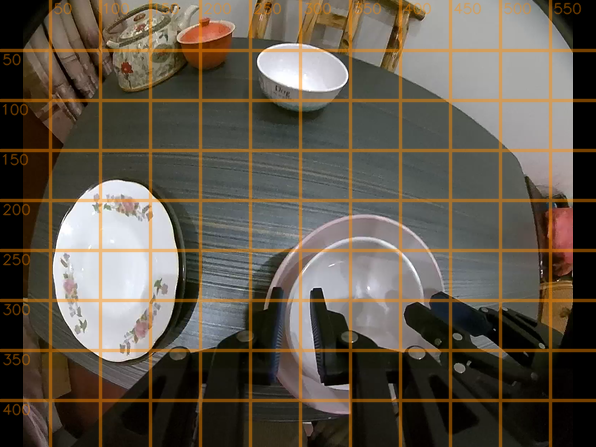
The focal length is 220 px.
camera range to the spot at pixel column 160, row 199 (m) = 0.17
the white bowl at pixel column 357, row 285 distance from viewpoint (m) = 0.17
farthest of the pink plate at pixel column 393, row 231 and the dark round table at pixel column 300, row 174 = dark round table
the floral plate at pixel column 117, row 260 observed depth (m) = 0.16
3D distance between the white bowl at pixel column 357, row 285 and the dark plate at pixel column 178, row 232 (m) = 0.16
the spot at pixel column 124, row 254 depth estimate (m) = 0.17
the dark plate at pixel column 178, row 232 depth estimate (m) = 0.17
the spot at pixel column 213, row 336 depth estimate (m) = 0.18
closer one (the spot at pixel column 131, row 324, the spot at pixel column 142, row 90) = spot at pixel column 131, row 324
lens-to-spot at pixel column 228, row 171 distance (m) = 0.23
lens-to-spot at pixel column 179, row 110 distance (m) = 0.24
